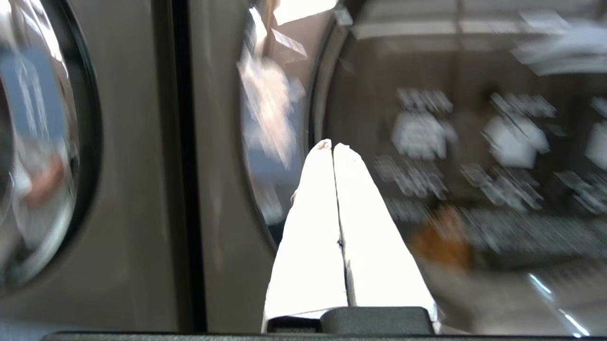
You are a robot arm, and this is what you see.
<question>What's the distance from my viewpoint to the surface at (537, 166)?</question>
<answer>208 millimeters.</answer>
